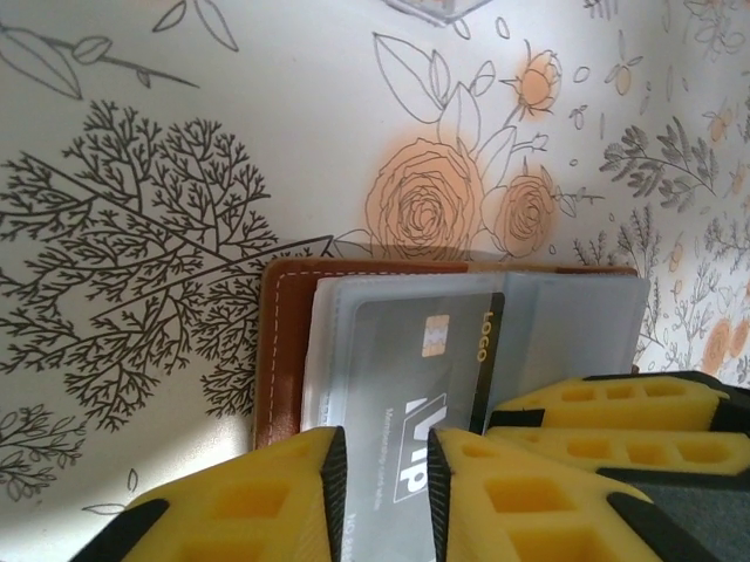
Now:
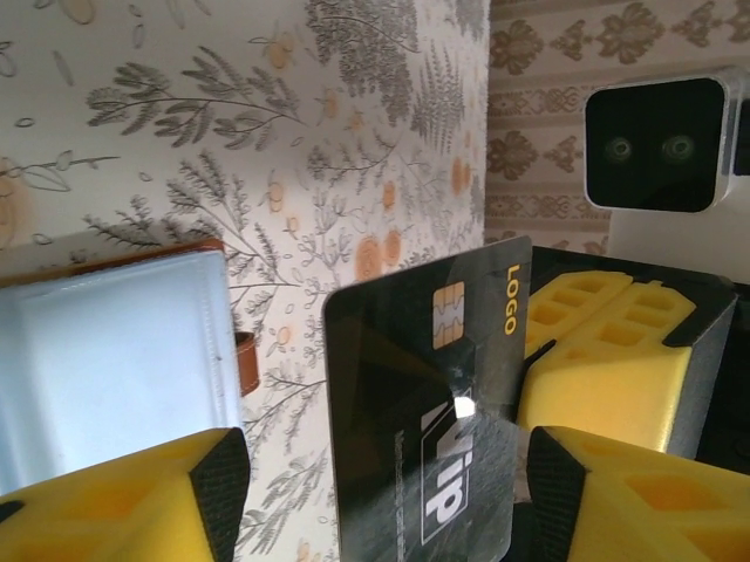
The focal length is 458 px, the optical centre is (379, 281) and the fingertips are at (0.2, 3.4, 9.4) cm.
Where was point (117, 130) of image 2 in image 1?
[610, 177]
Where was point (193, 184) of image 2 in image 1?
[633, 231]
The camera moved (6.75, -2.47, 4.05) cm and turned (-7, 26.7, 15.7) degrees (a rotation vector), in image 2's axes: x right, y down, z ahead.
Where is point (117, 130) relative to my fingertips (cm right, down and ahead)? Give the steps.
Match in image 1: (610, 177)
Lens distortion: small
With the camera's turn undone = (610, 177) rotated by (7, -26.7, -15.7) degrees = (345, 101)
Parallax in x = 345 - 117 = 228 px
Pixels from centre = 345 - 379 = -34 px
Depth = (focal length * move right - pixels from centre * move ahead) / parallax = (458 * 6.75 - (-34) * 4.05) / 228 = (3091.5 - (-137.7)) / 228 = 3229.2 / 228 = 14.2 cm
Right of the camera = (x - centre x) * depth / focal length = (117 - 379) * 14.2 / 458 = -8.1 cm
Down from the camera = (y - centre y) * depth / focal length = (130 - 281) * 14.2 / 458 = -4.7 cm
Offset = (right, down, depth) - fingertips = (-8.1, -4.7, 14.2) - (0.2, 3.4, 9.4) = (-8.3, -8.1, 4.8) cm
Between the fingers? no
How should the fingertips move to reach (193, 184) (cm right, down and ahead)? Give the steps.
Match in image 1: (633, 231)
Lens distortion: small
With the camera's turn undone = (633, 231) rotated by (7, -26.7, -15.7) degrees = (375, 149)
Parallax in x = 375 - 193 = 182 px
Pixels from centre = 375 - 379 = -4 px
Depth = (focal length * move right - pixels from centre * move ahead) / parallax = (458 * 6.75 - (-4) * 4.05) / 182 = (3091.5 - (-16.2)) / 182 = 3107.7 / 182 = 17.1 cm
Right of the camera = (x - centre x) * depth / focal length = (193 - 379) * 17.1 / 458 = -6.9 cm
Down from the camera = (y - centre y) * depth / focal length = (184 - 281) * 17.1 / 458 = -3.6 cm
Offset = (right, down, depth) - fingertips = (-6.9, -3.6, 17.1) - (0.2, 3.4, 9.4) = (-7.1, -7.0, 7.7) cm
Between the fingers? no
